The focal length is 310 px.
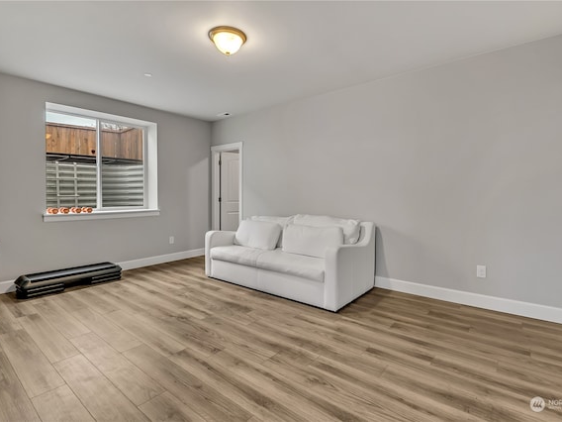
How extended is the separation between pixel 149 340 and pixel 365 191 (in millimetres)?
2808

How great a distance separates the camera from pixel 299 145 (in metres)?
4.48

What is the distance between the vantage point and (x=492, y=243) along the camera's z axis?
2.97 m

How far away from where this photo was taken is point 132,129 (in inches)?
198

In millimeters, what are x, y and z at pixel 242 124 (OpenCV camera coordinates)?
(-645, -1475, 5256)

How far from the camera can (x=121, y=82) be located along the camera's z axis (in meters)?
3.78

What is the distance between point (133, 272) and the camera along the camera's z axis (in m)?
4.53

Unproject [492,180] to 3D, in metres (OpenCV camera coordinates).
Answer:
(2.06, -0.29, 2.95)

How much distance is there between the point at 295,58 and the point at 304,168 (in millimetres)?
1640

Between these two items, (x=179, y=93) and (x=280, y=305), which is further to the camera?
(x=179, y=93)

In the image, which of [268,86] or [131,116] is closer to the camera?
[268,86]

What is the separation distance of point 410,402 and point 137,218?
4426 millimetres

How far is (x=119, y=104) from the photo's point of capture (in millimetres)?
4556

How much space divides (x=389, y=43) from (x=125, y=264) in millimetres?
4486

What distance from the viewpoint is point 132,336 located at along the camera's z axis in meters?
2.50

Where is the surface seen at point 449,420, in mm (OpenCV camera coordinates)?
(843, 1045, 1520)

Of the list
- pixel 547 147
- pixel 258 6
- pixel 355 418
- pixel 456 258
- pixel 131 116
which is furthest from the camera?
pixel 131 116

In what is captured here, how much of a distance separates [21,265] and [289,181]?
3532 mm

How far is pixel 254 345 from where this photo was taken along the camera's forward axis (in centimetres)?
234

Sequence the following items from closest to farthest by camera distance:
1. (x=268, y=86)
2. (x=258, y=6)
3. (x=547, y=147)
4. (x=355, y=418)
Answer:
(x=355, y=418), (x=258, y=6), (x=547, y=147), (x=268, y=86)

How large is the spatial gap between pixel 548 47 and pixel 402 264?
244cm

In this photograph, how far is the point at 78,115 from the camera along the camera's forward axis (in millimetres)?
4346
